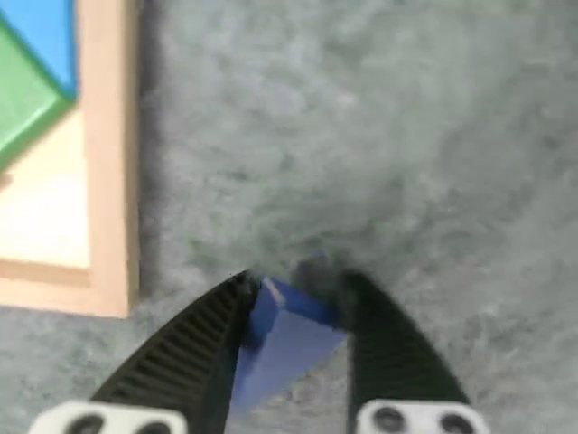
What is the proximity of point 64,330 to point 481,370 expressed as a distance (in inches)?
5.35

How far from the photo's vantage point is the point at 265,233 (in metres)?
0.115

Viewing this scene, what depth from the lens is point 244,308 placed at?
116 mm

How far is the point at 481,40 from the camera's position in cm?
9.2

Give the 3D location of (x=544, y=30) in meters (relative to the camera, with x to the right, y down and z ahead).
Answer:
(0.058, -0.041, 0.091)

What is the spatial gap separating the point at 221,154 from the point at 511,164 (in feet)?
0.242

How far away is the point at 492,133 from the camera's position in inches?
3.98

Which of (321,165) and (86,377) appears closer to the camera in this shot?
(321,165)

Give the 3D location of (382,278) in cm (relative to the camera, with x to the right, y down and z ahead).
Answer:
(2.9, 1.9, 12.1)

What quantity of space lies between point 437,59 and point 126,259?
3.74 inches

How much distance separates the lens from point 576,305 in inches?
4.88

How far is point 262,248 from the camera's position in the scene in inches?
4.61

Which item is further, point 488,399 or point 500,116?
point 488,399

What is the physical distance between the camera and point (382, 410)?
76mm

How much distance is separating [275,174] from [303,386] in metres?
0.078

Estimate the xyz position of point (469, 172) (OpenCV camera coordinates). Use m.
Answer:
(0.047, -0.010, 0.106)

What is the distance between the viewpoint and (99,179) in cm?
10.7

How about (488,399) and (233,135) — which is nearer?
(233,135)

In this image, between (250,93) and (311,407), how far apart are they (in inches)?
4.29

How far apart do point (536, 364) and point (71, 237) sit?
0.150 meters

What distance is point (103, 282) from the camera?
0.119 meters
